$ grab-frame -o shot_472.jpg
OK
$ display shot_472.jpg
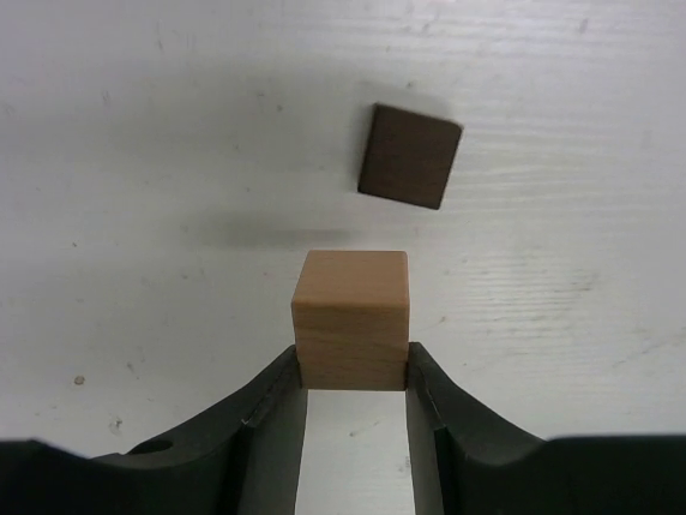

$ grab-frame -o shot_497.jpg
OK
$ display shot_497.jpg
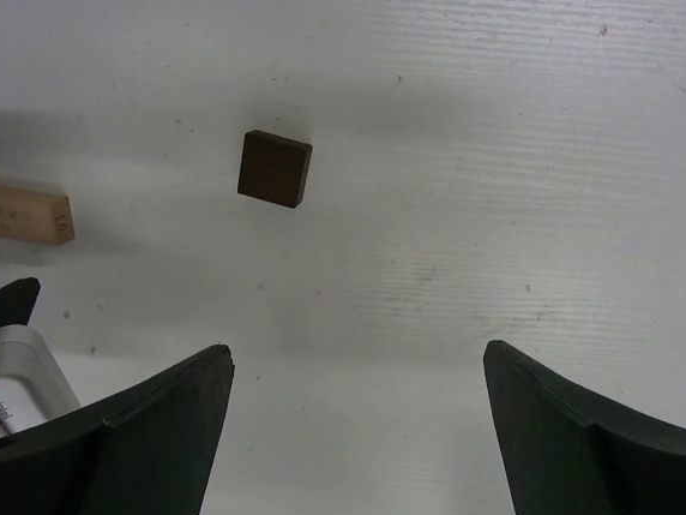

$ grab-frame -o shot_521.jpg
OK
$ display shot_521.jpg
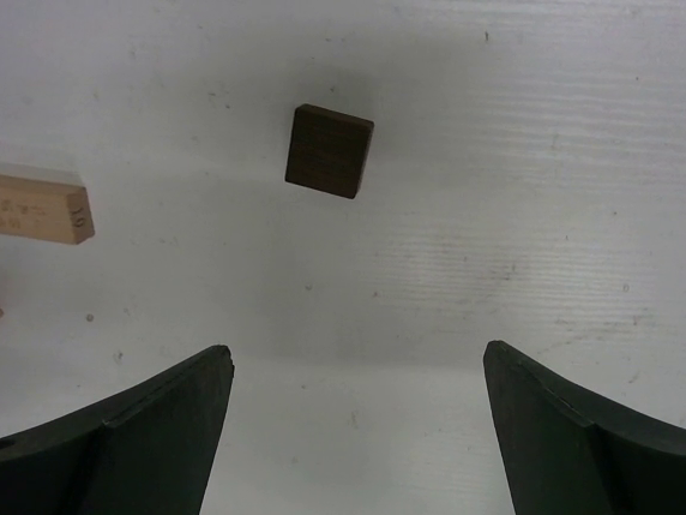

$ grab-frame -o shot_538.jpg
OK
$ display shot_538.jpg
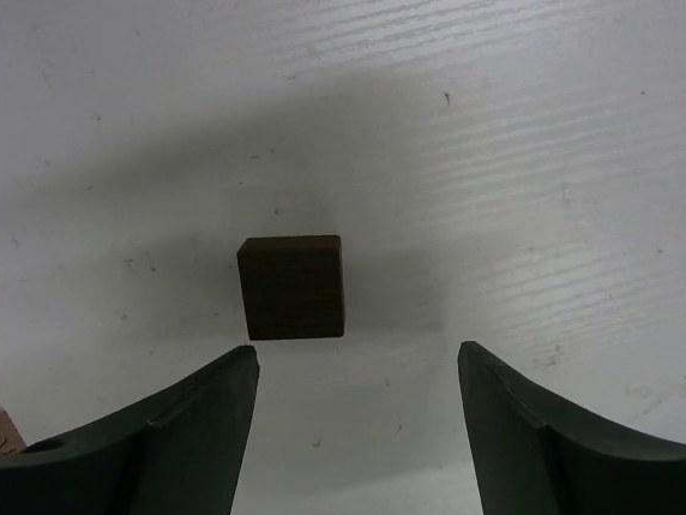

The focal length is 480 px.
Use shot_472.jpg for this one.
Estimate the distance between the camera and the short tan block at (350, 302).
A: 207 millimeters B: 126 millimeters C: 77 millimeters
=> B
